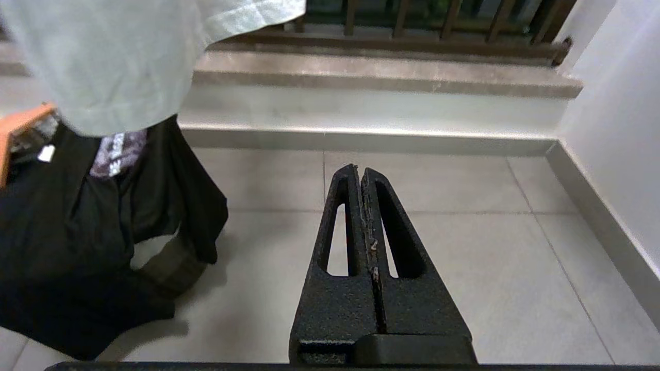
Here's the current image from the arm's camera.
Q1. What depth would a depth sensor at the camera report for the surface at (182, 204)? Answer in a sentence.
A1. I'd estimate 52.0 cm.

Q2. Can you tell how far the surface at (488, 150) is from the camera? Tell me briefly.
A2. Around 107.2 cm.

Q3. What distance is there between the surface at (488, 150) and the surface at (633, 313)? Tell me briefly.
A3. Estimated: 55.1 cm.

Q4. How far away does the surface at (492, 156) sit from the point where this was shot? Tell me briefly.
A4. Around 108.9 cm.

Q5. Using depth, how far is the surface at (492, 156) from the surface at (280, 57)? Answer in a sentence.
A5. They're about 74.3 cm apart.

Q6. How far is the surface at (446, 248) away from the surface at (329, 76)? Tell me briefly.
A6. Roughly 53.6 cm in a straight line.

